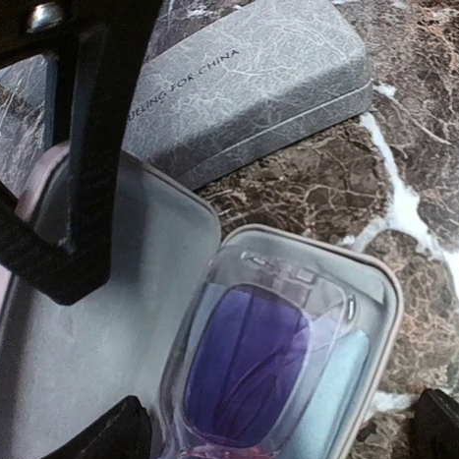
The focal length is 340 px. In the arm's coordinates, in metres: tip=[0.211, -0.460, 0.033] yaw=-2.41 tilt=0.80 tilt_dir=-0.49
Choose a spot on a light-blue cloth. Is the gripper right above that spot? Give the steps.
Light-blue cloth: at (339, 394)
Spot straight below the gripper: (291, 412)
Error right in the image ≈ 0.015 m
Error up in the image ≈ 0.005 m
Image right, in the arm's axes = (cos(yaw), sin(yaw)) = (cos(-2.41), sin(-2.41)) = (-0.744, -0.668)
Image up, in the arm's axes = (-sin(yaw), cos(yaw)) = (0.668, -0.744)
Move = error right × image right + error up × image up = 0.015 × (-0.744, -0.668) + 0.005 × (0.668, -0.744) = (-0.008, -0.014) m
Target = tip + move = (0.211, -0.460) + (-0.008, -0.014) = (0.203, -0.474) m
Distance to move = √((-0.008)² + (-0.014)²) = 0.016 m
Lined up (within 0.02 m)? 0.016 < 0.02, so yes
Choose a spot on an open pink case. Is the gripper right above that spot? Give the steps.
Open pink case: at (388, 306)
Spot straight below the gripper: (291, 412)
Error right in the image ≈ 0.032 m
Error up in the image ≈ 0.033 m
Image right, in the arm's axes = (cos(yaw), sin(yaw)) = (cos(-2.41), sin(-2.41)) = (-0.744, -0.668)
Image up, in the arm's axes = (-sin(yaw), cos(yaw)) = (0.668, -0.744)
Move = error right × image right + error up × image up = 0.032 × (-0.744, -0.668) + 0.033 × (0.668, -0.744) = (-0.002, -0.046) m
Target = tip + move = (0.211, -0.460) + (-0.002, -0.046) = (0.209, -0.506) m
Distance to move = √((-0.002)² + (-0.046)²) = 0.046 m
Lined up (within 0.02 m)? 0.046 ≥ 0.02, so no
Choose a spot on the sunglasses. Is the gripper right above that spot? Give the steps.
Sunglasses: at (251, 369)
Spot straight below the gripper: (291, 412)
Error right in the image ≈ -0.011 m
Error up in the image ≈ 0.014 m
Image right, in the arm's axes = (cos(yaw), sin(yaw)) = (cos(-2.41), sin(-2.41)) = (-0.744, -0.668)
Image up, in the arm's axes = (-sin(yaw), cos(yaw)) = (0.668, -0.744)
Move = error right × image right + error up × image up = -0.011 × (-0.744, -0.668) + 0.014 × (0.668, -0.744) = (0.018, -0.003) m
Target = tip + move = (0.211, -0.460) + (0.018, -0.003) = (0.229, -0.463) m
Distance to move = √(0.018² + (-0.003)²) = 0.018 m
Lined up (within 0.02 m)? 0.018 < 0.02, so yes
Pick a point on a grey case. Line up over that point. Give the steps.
Grey case: at (257, 80)
Spot straight below the gripper: (291, 412)
Error right in the image ≈ -0.003 m
Error up in the image ≈ 0.112 m
Image right, in the arm's axes = (cos(yaw), sin(yaw)) = (cos(-2.41), sin(-2.41)) = (-0.744, -0.668)
Image up, in the arm's axes = (-sin(yaw), cos(yaw)) = (0.668, -0.744)
Move = error right × image right + error up × image up = -0.003 × (-0.744, -0.668) + 0.112 × (0.668, -0.744) = (0.077, -0.081) m
Target = tip + move = (0.211, -0.460) + (0.077, -0.081) = (0.288, -0.541) m
Distance to move = √(0.077² + (-0.081)²) = 0.112 m
Already lined up (within 0.02 m)? 0.112 ≥ 0.02, so no
